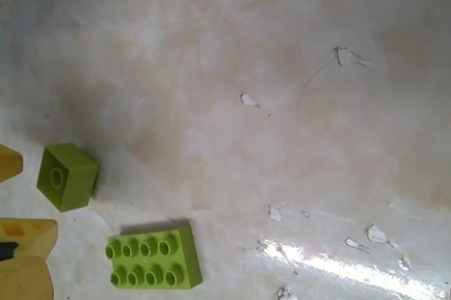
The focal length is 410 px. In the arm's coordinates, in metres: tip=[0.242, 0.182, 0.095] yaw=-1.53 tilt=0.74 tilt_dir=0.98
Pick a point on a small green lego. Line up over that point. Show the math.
Small green lego: at (69, 175)
Spot straight below the gripper: (377, 203)
Error right in the image ≈ -0.178 m
Error up in the image ≈ -0.003 m
Image right, in the arm's axes = (cos(yaw), sin(yaw)) = (cos(-1.53), sin(-1.53)) = (0.041, -0.999)
Image up, in the arm's axes = (-sin(yaw), cos(yaw)) = (0.999, 0.041)
Move = error right · image right + error up · image up = -0.178 · (0.041, -0.999) + (-0.003) · (0.999, 0.041) = (-0.010, 0.178) m
Target = tip + move = (0.242, 0.182) + (-0.010, 0.178) = (0.232, 0.360) m
Length of the move = √((-0.010)² + 0.178²) = 0.178 m
Lined up to begin with (within 0.02 m)? 0.178 ≥ 0.02, so no
